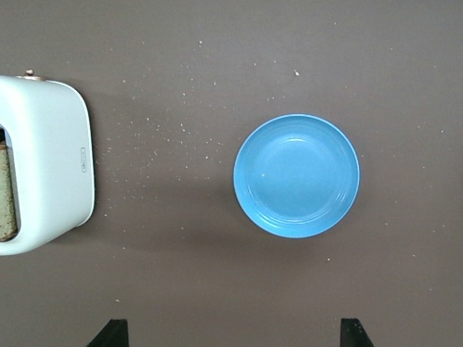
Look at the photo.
For the gripper to line itself up with the toaster, does it need to move left or right?
Left
Looking at this photo, which direction (right or left) should the gripper shift to line up with the blue plate at pixel column 297, row 172?
Right
On the screen, to get to the toaster, which vertical direction does the blue plate at pixel column 297, row 172 need to take?
Up
